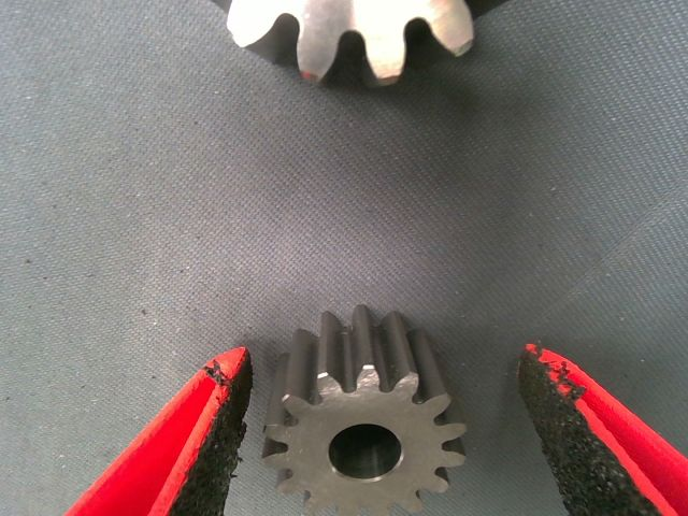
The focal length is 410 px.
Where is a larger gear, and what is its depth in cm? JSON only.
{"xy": [388, 411], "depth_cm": 8.2}
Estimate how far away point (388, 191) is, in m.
0.092
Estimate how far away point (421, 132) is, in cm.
8.7
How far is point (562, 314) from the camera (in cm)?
10.4
